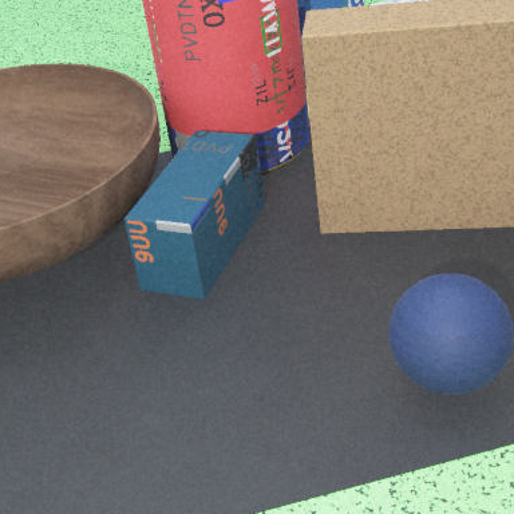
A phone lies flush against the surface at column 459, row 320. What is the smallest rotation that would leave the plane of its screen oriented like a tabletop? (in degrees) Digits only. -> 38
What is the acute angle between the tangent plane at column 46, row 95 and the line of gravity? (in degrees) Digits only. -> 18
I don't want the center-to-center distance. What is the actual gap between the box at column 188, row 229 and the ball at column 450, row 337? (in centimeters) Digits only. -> 9.0
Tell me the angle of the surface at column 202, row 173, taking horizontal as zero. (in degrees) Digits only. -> 0
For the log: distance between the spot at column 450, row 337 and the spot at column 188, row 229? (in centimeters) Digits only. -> 12.0
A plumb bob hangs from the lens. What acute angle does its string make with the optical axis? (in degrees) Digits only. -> 54
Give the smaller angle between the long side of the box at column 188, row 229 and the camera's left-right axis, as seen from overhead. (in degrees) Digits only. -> 69
